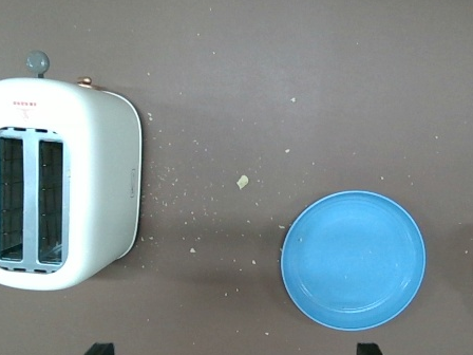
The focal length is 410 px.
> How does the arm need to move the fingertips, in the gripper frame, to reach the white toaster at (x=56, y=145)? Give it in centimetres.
20.8 centimeters left, 9.3 centimeters up and 27.4 centimeters forward
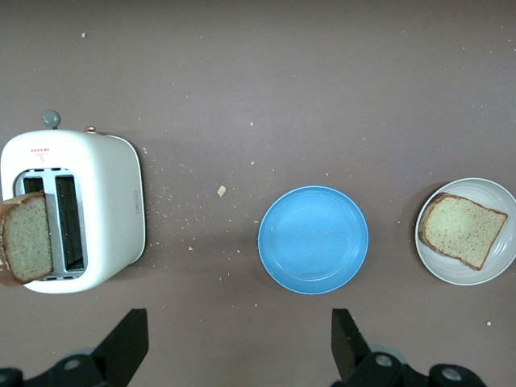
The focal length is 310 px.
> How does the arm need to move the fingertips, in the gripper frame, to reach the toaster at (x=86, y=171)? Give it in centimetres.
21.7 centimeters left, 7.4 centimeters up and 24.8 centimeters forward
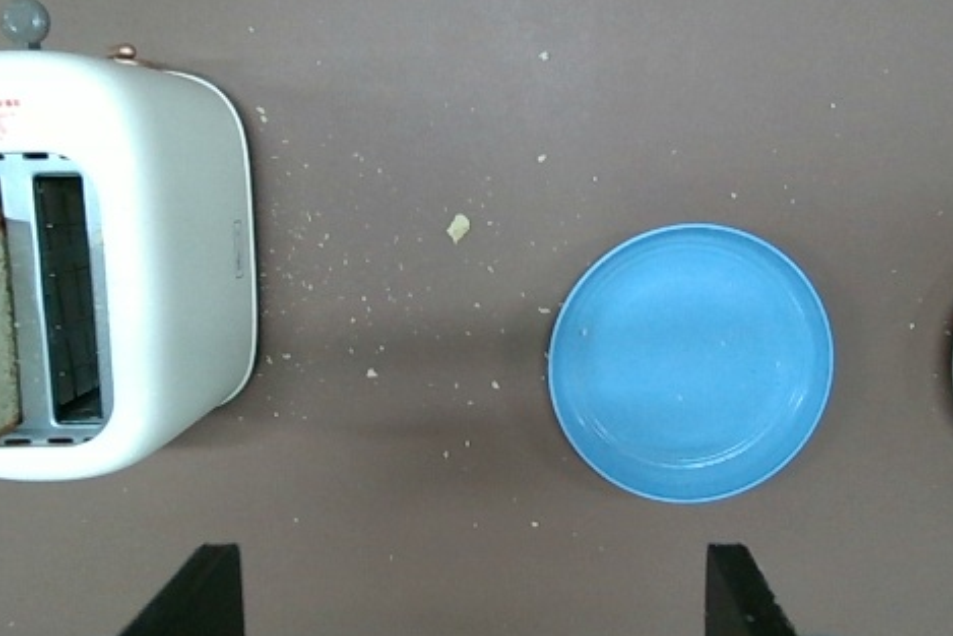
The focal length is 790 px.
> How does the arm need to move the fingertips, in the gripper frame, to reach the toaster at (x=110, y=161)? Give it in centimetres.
19.5 centimeters left, 9.2 centimeters up and 23.0 centimeters forward
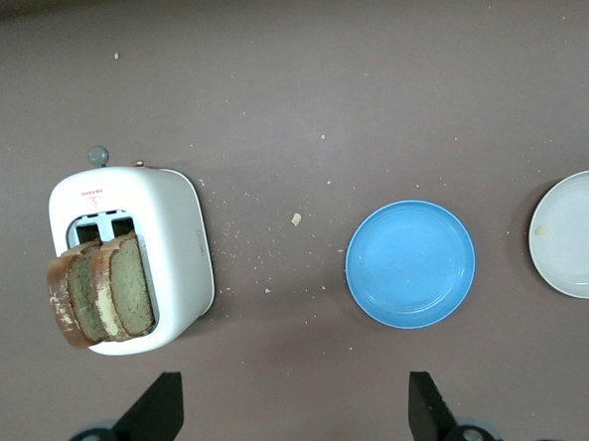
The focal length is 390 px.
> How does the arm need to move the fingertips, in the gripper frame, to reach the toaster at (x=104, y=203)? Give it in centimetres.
23.5 centimeters left, 7.4 centimeters up and 27.6 centimeters forward
